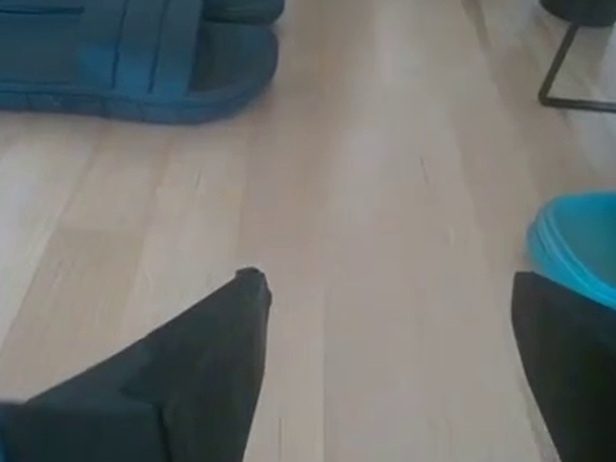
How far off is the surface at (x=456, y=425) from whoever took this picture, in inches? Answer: 9.0 inches
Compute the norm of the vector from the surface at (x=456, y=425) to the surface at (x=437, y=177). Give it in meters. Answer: 0.160 meters
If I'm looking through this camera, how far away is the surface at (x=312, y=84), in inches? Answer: 15.5 inches
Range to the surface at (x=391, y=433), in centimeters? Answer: 22.5 centimeters
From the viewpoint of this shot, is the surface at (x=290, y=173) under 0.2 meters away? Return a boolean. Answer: false
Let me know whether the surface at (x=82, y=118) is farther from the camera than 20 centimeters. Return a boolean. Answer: true
